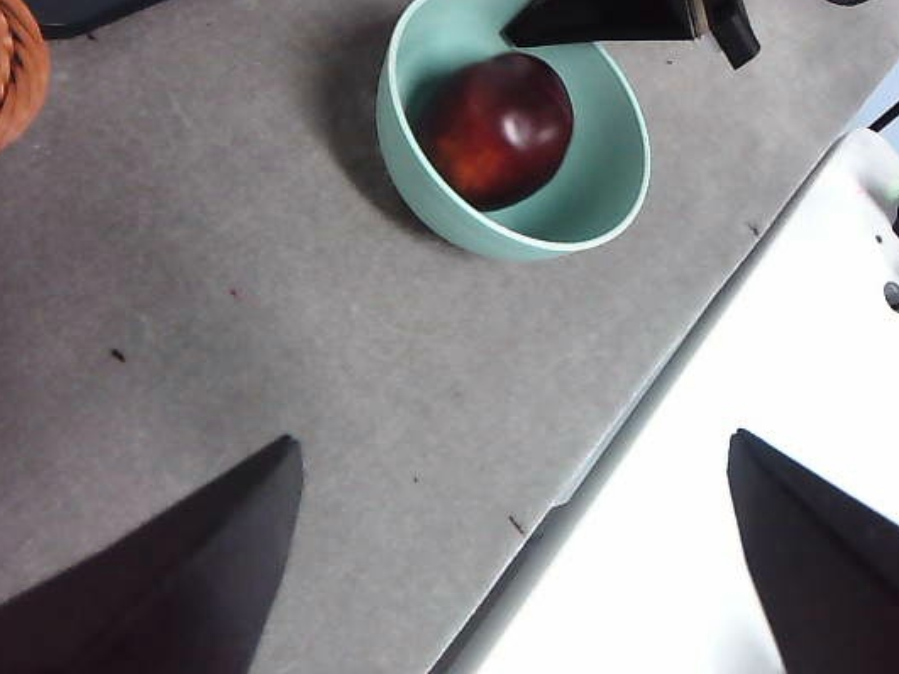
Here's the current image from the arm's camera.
Input: Break down the path from the hand to the dark maroon plum @ <491, 131> into its three gripper-frame parts.
Output: 11 millimetres left, 17 millimetres up and 188 millimetres forward to reach the dark maroon plum @ <491, 131>.
Input: How far do the arm's fingertips sit from the teal bowl @ <615, 200>?
Output: About 209 millimetres.
